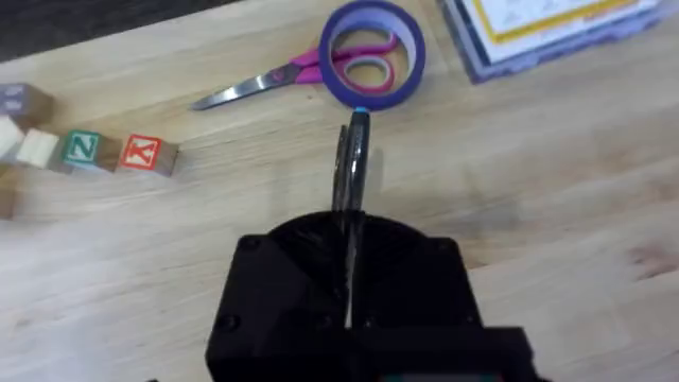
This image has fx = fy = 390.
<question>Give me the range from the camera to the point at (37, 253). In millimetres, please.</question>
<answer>350 millimeters.</answer>
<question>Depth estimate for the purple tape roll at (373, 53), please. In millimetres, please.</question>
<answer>374 millimeters.</answer>
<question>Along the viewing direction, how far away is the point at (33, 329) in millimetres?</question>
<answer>336 millimeters.</answer>
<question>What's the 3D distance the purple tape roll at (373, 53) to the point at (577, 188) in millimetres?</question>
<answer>226 millimeters.</answer>
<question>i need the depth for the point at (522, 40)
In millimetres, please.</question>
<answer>339 millimeters.</answer>
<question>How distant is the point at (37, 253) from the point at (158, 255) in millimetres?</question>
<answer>110 millimeters.</answer>
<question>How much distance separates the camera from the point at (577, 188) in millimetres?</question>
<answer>353 millimeters.</answer>
